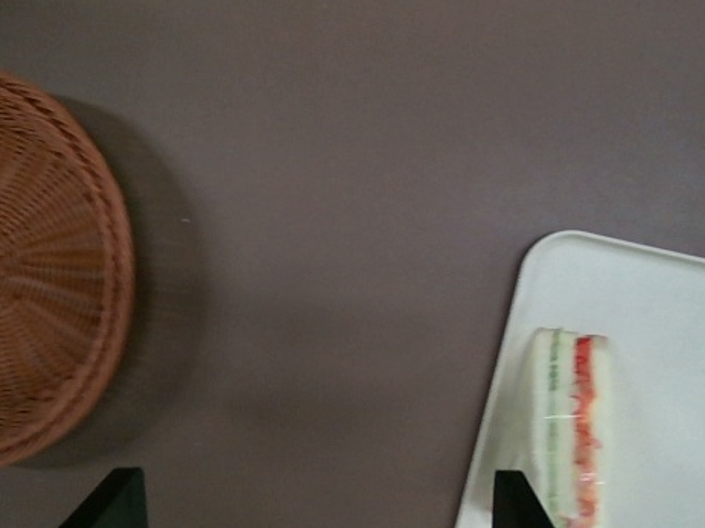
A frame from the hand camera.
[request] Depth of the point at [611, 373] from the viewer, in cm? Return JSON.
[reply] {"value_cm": 41.0}
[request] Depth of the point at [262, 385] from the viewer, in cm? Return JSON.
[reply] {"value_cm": 45.0}
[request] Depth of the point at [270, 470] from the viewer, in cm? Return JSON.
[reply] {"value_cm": 45.1}
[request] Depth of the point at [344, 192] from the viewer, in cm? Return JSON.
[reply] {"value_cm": 43.8}
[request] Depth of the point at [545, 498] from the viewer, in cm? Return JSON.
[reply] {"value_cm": 34.5}
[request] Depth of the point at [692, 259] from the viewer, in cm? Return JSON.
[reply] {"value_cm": 39.9}
